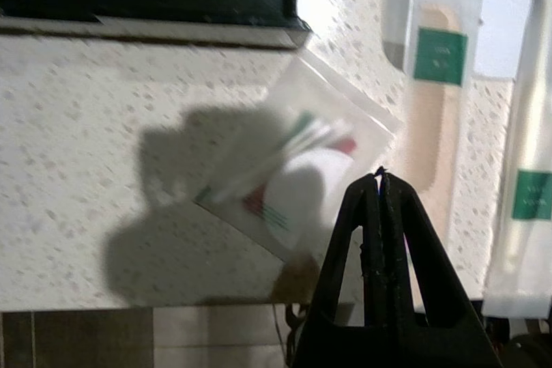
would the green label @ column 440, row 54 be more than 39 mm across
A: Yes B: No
B: No
